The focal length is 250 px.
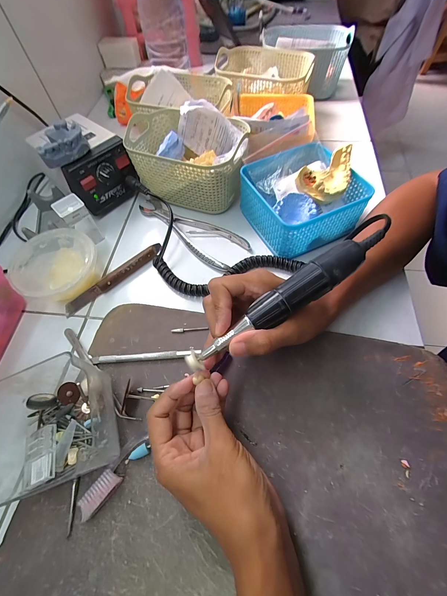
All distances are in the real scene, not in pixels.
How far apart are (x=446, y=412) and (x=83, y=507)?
346 mm

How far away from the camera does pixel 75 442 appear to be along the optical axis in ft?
0.74

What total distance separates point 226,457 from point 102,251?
331mm

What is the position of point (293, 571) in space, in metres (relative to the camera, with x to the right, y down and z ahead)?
(0.047, 0.185, 0.158)

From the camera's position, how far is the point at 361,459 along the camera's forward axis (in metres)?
0.22

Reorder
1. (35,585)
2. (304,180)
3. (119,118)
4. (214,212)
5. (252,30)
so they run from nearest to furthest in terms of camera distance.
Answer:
(35,585)
(304,180)
(214,212)
(119,118)
(252,30)

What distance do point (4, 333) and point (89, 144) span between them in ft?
0.90

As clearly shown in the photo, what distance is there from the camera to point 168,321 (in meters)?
0.30

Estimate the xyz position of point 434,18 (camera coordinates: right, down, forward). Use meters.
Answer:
(0.876, -1.152, 1.129)

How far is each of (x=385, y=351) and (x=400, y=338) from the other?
0.03 metres

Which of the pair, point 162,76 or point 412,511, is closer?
point 412,511

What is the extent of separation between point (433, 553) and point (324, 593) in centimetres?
9.3

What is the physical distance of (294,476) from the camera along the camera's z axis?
0.708 feet

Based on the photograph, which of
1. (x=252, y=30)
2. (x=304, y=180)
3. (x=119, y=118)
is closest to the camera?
(x=304, y=180)

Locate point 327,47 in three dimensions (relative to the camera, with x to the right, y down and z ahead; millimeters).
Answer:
(183, -437, 473)

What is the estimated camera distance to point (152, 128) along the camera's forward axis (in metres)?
0.41

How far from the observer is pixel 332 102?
552 millimetres

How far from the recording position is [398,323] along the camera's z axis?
0.29 meters

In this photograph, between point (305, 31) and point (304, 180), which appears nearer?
point (304, 180)

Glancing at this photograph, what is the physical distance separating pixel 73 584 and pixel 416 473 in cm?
30.2

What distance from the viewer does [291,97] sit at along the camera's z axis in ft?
1.48

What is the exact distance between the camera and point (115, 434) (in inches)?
8.89

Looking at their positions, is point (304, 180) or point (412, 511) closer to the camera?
point (412, 511)
